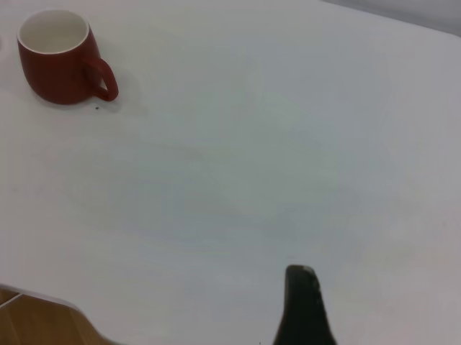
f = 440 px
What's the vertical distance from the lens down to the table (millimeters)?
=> Approx. 460 mm.
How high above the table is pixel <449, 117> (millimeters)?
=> Approx. 0 mm.
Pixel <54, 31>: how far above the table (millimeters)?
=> Approx. 62 mm.
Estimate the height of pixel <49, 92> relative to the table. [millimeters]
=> Approx. 28 mm.
